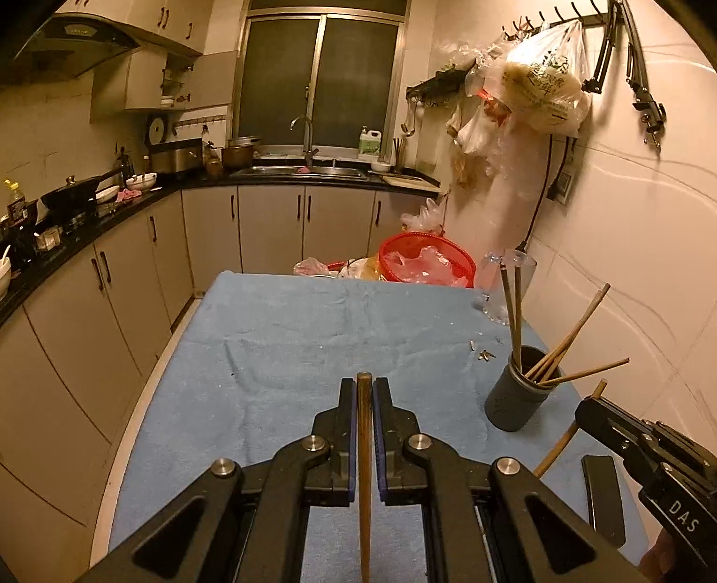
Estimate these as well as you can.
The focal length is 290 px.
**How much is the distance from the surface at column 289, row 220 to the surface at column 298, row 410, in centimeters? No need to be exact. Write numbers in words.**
One hundred thirty-one centimetres

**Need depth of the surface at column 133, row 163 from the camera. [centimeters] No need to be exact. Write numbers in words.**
One hundred twenty-five centimetres

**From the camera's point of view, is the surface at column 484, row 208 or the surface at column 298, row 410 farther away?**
The surface at column 484, row 208

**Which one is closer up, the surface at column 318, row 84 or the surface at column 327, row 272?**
The surface at column 327, row 272

